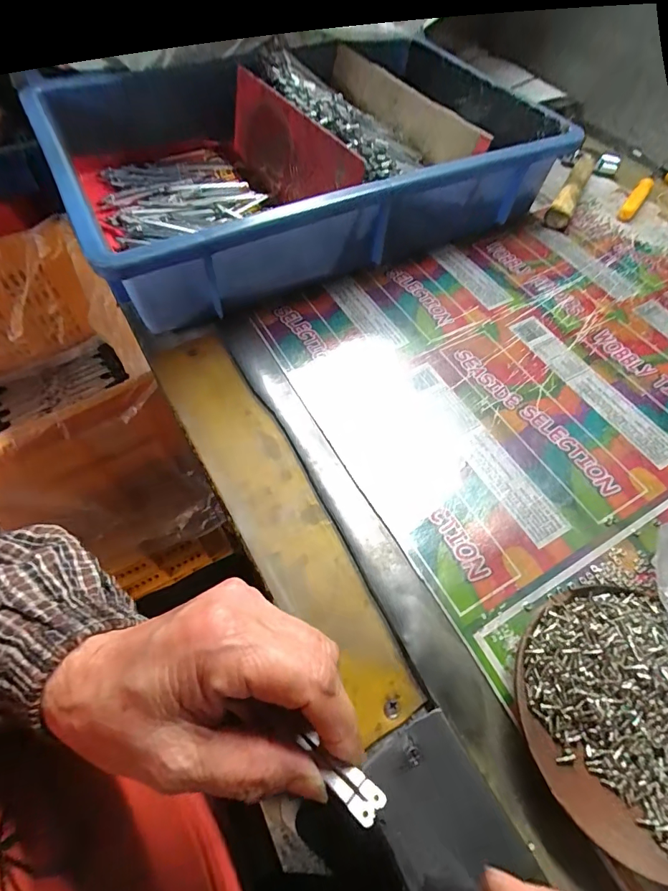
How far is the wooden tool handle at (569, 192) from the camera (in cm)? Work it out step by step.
Edges: (590, 155), (550, 229)
Real size ≈ 9.2 cm
Apparent size = √((590 - 550)² + (229 - 155)²) = 84 px
Focal length ≈ 420 px
Distance from the camera = focal length · real size / apparent size = 420 · 9.2 / 84 = 46.0 cm
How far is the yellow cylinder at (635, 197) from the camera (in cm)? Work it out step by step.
Edges: (651, 177), (620, 221)
Real size ≈ 5.7 cm
Apparent size = √((651 - 620)² + (221 - 177)²) = 54 px
Distance from the camera = focal length · real size / apparent size = 420 · 5.7 / 54 = 44.3 cm
